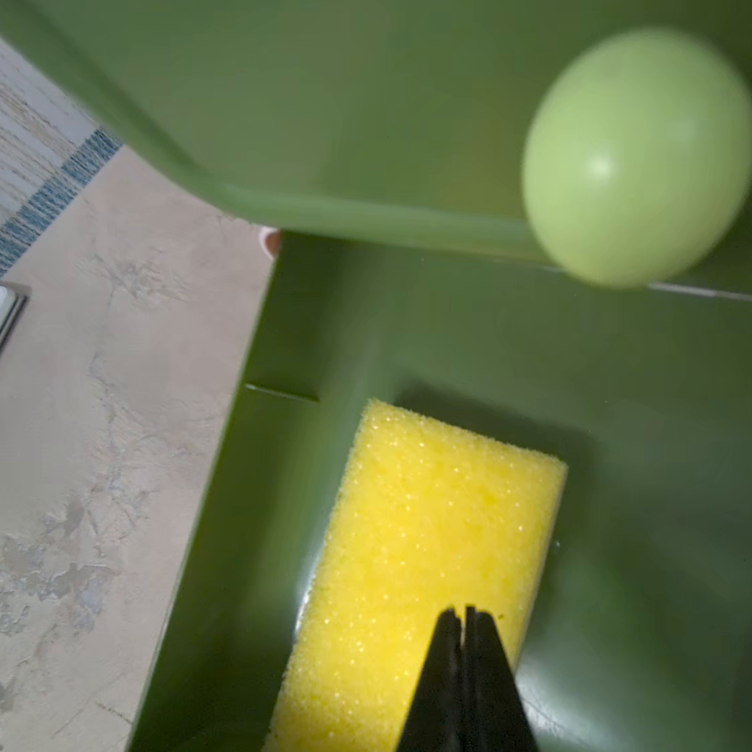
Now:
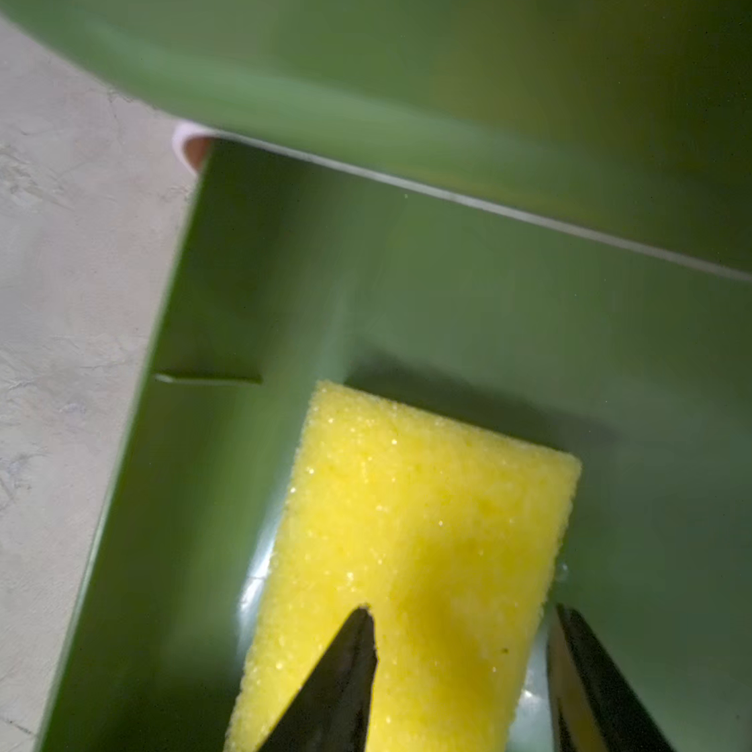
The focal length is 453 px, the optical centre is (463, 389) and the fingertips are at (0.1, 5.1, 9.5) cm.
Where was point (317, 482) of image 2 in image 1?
[363, 475]
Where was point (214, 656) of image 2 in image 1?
[274, 627]
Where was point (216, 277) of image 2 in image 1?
[284, 329]
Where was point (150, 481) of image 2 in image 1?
[232, 469]
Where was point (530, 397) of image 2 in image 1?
[531, 412]
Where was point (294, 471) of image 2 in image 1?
[347, 466]
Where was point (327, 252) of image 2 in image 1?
[361, 304]
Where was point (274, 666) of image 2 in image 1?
[323, 621]
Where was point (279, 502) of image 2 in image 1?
[329, 498]
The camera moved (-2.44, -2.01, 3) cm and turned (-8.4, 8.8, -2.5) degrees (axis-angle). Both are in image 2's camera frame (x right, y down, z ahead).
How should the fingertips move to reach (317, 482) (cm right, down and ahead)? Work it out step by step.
Same point in image 1: (363, 475)
Lens distortion: small
Without the rotation = (363, 475) rotated by (8.4, -8.8, 2.5) degrees = (287, 404)
Disparity in y = 404 - 482 = -78 px
Pixels from centre = 404 - 389 = 15 px
Depth = (focal length * move down - pixels from centre * move ahead) / disparity = (453 * (-2.01) - 15 * 3) / (-78) = (-910.53 - 45) / (-78) = -955.53 / (-78) = 12.3 cm
Right of the camera = (x - centre x) * depth / focal length = (317 - 463) * 12.3 / 453 = -4.0 cm
Down from the camera = (y - centre y) * depth / focal length = (482 - 389) * 12.3 / 453 = 2.5 cm
From the fingertips = (right, down, depth) - fingertips = (-4.0, 2.5, 12.3) - (0.1, 5.1, 9.5) = (-4.1, -2.6, 2.8) cm
Would the fingertips close on that exact spot? no
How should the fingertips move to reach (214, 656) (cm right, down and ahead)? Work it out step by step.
Same point in image 1: (274, 627)
Lens distortion: small
Without the rotation = (274, 627) rotated by (8.4, -8.8, 2.5) degrees = (192, 553)
Disparity in y = 553 - 656 = -103 px
Pixels from centre = 553 - 389 = 164 px
Depth = (focal length * move down - pixels from centre * move ahead) / disparity = (453 * (-2.01) - 164 * 3) / (-103) = (-910.53 - 492) / (-103) = -1402.53 / (-103) = 13.6 cm
Right of the camera ~ -7.5 cm
Down from the camera ~ 7.5 cm
From the fingertips = (right, down, depth) - fingertips = (-7.5, 7.5, 13.6) - (0.1, 5.1, 9.5) = (-7.6, 2.4, 4.1) cm
Would the fingertips close on that exact spot? no
